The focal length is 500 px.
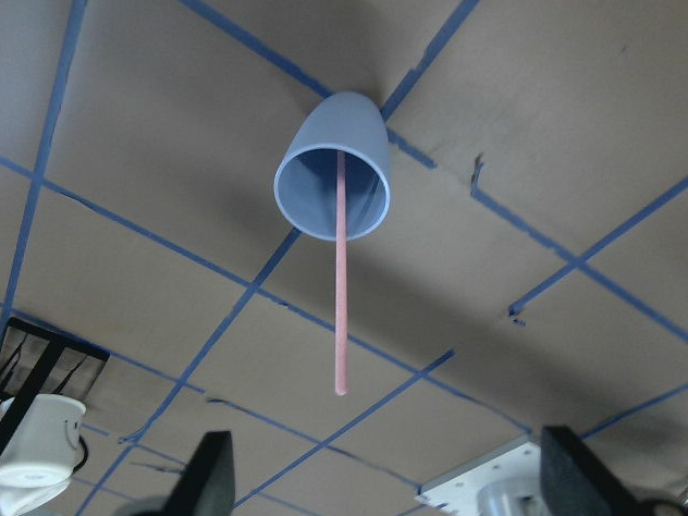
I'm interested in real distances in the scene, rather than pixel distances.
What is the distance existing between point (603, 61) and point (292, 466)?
2.457ft

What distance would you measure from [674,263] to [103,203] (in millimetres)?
558

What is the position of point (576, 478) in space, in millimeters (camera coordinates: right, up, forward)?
(57, -54, 123)

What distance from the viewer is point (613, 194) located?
43.0 centimetres

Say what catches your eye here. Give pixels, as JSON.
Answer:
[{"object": "cup", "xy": [330, 181]}]

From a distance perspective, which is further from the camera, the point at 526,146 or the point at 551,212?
the point at 551,212

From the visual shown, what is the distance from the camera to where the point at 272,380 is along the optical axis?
683mm

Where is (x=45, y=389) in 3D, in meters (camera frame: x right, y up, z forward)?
(-0.432, -0.190, 0.732)

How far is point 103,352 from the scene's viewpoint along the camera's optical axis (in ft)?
2.238

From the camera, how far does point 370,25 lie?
0.361 m

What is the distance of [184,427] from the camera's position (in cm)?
79.9

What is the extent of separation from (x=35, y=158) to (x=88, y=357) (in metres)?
0.309

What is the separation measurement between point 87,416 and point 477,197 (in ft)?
2.342

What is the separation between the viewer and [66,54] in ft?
1.323

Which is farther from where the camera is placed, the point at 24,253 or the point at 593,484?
the point at 24,253

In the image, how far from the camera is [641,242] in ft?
1.511

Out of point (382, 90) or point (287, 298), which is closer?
point (382, 90)

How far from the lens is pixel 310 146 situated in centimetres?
31.7
